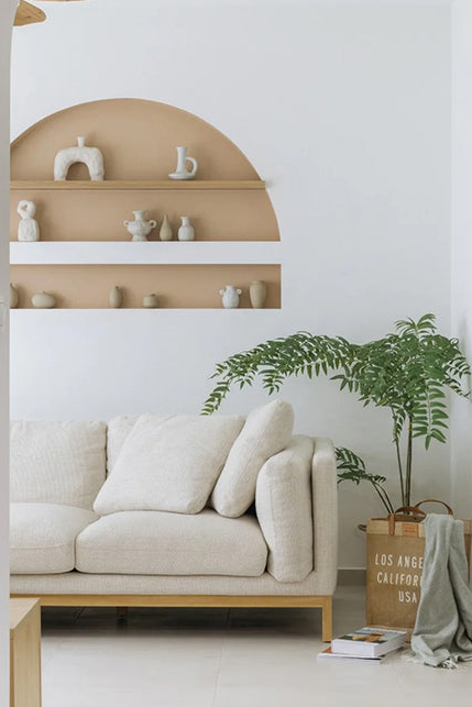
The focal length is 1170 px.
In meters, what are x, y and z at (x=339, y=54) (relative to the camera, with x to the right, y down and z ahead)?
(0.51, -1.47, 5.72)

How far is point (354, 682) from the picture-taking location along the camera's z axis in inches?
167

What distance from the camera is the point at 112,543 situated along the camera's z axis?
471 centimetres

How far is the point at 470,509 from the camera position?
17.0 ft

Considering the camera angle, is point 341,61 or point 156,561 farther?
point 341,61

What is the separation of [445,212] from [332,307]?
72 centimetres

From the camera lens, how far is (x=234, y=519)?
4.88 meters

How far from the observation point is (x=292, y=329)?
19.0 feet

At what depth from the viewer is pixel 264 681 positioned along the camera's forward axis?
4258 millimetres

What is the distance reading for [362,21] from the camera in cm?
570

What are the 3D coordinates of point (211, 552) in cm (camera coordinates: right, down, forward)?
(-10, 79, 470)

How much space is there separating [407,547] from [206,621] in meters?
0.95

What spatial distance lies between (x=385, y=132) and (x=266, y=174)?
621mm

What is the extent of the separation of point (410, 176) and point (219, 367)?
1348 mm

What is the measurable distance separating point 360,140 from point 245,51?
2.35ft

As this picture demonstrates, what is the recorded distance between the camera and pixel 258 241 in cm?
583

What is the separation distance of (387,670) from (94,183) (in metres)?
2.74

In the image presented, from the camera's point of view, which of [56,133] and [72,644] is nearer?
[72,644]

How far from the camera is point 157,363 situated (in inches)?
229

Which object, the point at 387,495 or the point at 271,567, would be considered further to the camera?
the point at 387,495

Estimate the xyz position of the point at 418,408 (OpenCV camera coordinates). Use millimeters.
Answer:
(771, 232, 4954)
